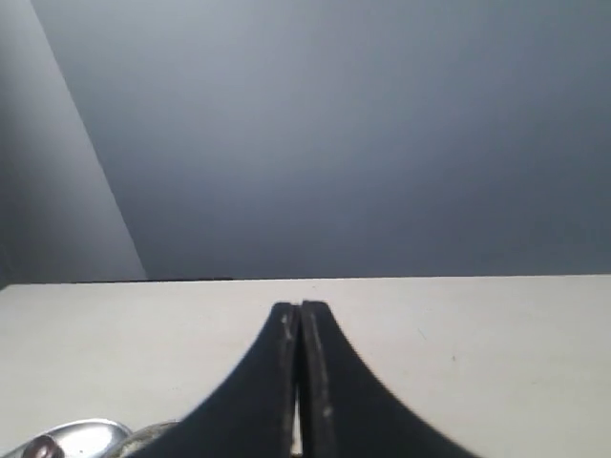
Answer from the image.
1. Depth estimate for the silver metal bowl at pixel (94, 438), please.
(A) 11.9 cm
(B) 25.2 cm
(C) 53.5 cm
C
